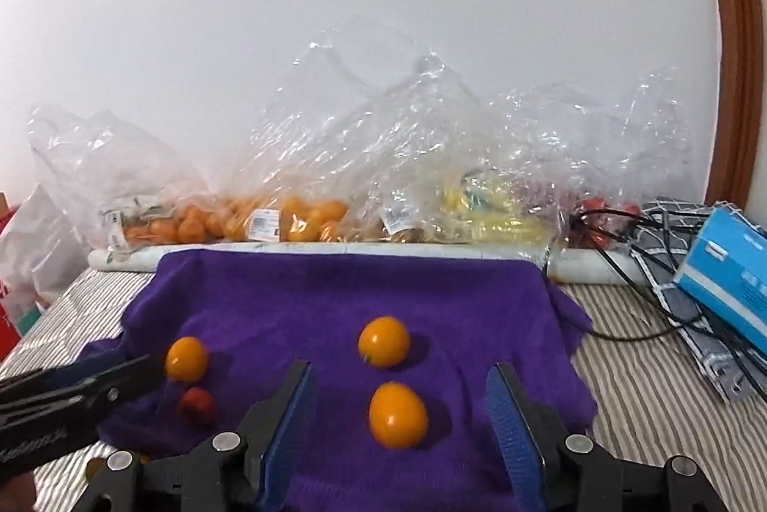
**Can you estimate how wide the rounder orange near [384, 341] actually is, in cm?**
Somewhere near 3.5 centimeters.

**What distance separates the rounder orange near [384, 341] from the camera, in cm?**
Its depth is about 24.0 centimeters.

